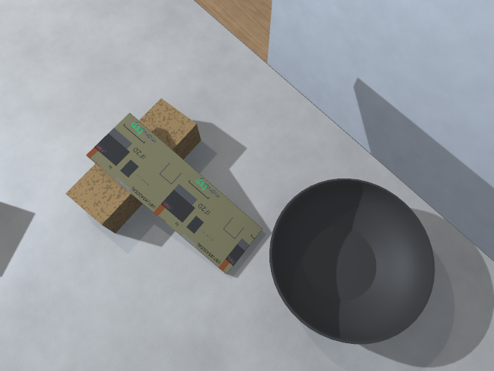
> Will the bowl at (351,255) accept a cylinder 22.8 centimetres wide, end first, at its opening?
no
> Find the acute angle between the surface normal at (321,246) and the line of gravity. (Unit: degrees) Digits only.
0
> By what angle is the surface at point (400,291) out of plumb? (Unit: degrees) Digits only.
47
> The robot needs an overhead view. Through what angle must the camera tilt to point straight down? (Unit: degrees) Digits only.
20
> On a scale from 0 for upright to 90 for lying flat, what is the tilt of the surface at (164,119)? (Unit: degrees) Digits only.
90
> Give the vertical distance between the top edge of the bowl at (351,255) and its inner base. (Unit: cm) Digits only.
4.1
